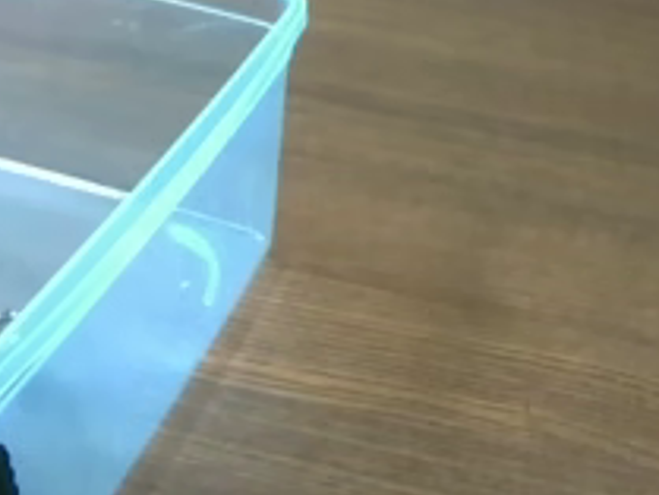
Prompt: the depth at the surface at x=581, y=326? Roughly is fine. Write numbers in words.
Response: Thirty-four centimetres.

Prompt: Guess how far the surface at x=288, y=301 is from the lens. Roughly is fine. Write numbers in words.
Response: Thirty-five centimetres.

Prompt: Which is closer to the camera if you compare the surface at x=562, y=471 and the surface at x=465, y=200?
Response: The surface at x=562, y=471.

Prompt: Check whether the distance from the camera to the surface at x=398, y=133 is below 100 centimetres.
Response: Yep.

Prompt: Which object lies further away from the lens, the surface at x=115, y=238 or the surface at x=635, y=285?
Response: The surface at x=635, y=285.

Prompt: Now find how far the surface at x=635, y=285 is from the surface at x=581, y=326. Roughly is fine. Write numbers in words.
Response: Three centimetres.

